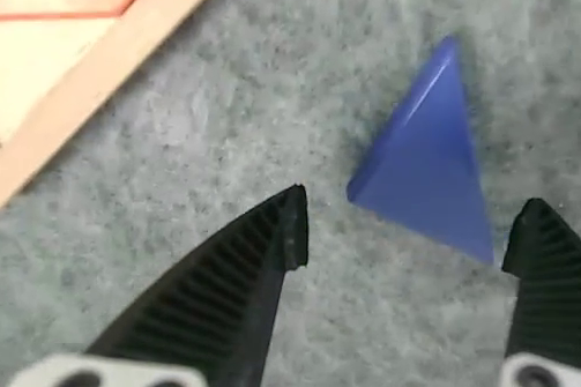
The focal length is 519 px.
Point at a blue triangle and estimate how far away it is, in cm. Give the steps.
Position in the image: (424, 156)
Opposite edges: (356, 170), (472, 148)
Size in pixels = sqrt((472 - 356)**2 + (170 - 148)**2) = 118 px
Actual size ~ 3.1 cm
Distance = focal length * actual size / size in pixels = 519 * 3.1 / 118 = 13.6 cm
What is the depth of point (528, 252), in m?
0.10
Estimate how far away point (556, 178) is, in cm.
14.7
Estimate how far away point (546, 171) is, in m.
0.15
